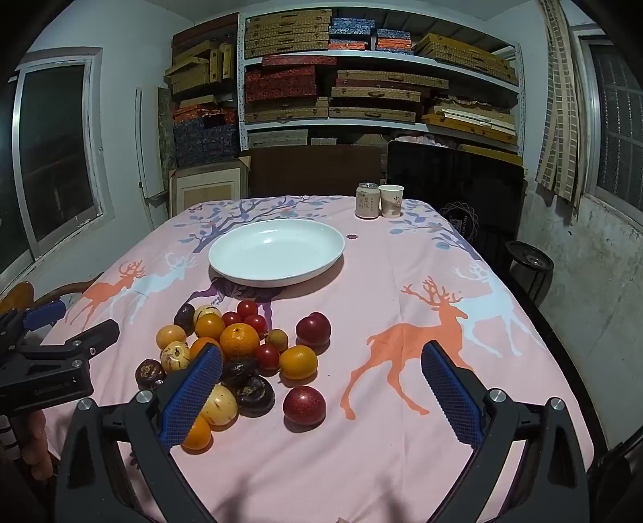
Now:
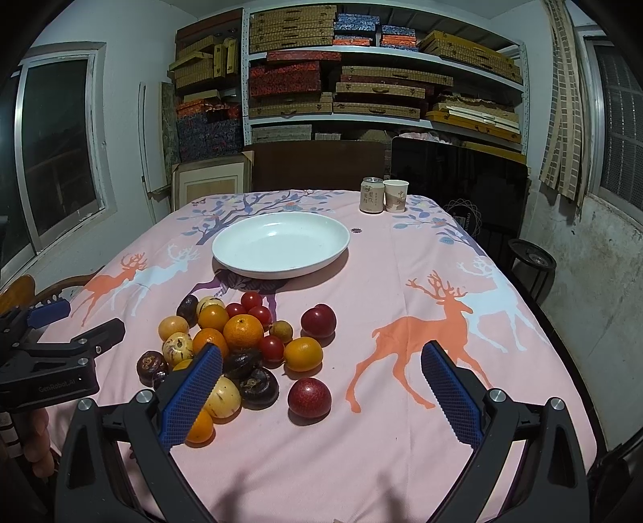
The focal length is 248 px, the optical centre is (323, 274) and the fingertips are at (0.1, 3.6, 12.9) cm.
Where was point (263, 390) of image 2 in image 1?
[259, 398]
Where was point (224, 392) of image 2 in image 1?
[221, 400]
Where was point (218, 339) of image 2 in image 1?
[216, 344]
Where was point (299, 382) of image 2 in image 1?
[294, 390]
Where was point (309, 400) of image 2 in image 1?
[304, 407]
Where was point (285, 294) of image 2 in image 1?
[281, 302]
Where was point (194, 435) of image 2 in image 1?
[192, 441]
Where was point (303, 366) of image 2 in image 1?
[298, 374]
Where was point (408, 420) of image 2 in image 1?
[402, 426]
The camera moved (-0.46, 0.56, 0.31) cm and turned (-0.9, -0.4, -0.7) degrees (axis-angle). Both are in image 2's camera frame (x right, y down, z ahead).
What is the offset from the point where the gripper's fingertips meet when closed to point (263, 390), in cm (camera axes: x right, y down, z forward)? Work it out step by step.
Same point in image 1: (259, 398)
Lens distortion: too large to triangulate
Depth by eye ≈ 21.0 cm
Right of the camera ≈ -5.6 cm
Down from the camera ≈ 10.9 cm
Offset = (right, down, depth) - fingertips = (-5.6, 10.9, 21.0) - (0.1, 3.6, 12.9) = (-5.7, 7.3, 8.1) cm
Is that point where the fingertips would close? no
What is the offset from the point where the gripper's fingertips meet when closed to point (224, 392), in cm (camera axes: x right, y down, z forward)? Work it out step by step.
Same point in image 1: (221, 400)
Lens distortion: too large to triangulate
Depth by eye ≈ 19.5 cm
Right of the camera ≈ -9.0 cm
Down from the camera ≈ 10.7 cm
Offset = (right, down, depth) - fingertips = (-9.0, 10.7, 19.5) - (0.1, 3.6, 12.9) = (-9.1, 7.1, 6.6) cm
Is that point where the fingertips would close? no
